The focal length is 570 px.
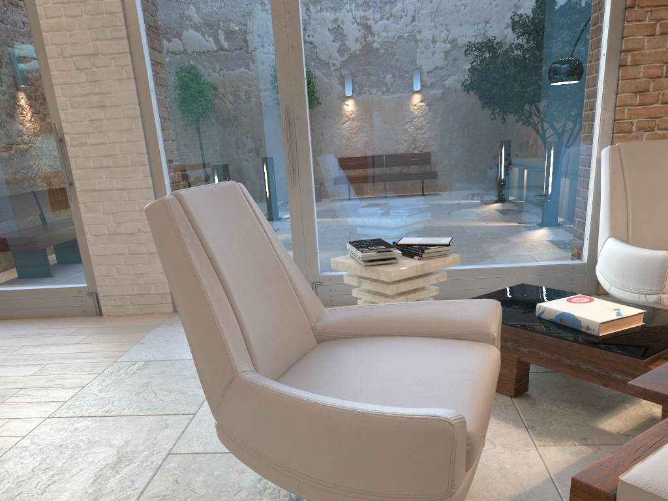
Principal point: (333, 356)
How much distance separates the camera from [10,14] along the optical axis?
11.9ft

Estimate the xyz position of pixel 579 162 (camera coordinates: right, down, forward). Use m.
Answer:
(1.59, -1.25, 3.68)

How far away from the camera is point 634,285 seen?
2.75 metres

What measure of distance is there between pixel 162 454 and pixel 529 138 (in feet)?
9.79

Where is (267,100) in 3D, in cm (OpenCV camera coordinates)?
(-43, -166, 369)

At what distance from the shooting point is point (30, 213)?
4079 mm

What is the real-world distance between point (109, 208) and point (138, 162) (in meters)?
0.39

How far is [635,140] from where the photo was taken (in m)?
3.52

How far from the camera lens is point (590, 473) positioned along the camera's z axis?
1.29 meters

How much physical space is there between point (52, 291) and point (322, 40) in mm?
2594

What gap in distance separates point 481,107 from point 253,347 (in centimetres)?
273

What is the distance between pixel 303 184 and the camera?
3800mm

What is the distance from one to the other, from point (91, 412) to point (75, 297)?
1901 millimetres

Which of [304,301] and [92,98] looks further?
[92,98]

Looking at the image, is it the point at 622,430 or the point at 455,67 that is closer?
the point at 622,430

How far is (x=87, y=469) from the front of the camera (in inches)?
84.7

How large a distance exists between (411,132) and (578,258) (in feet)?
4.67

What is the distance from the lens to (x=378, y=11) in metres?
3.47

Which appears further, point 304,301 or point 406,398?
point 304,301

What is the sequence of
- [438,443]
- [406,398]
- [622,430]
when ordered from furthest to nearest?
[622,430] → [406,398] → [438,443]

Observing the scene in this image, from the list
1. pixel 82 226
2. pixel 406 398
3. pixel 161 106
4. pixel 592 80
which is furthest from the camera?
pixel 82 226

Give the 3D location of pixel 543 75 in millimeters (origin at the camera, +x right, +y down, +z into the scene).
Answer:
(1297, -1739, 3518)

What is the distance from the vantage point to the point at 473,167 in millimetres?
3737
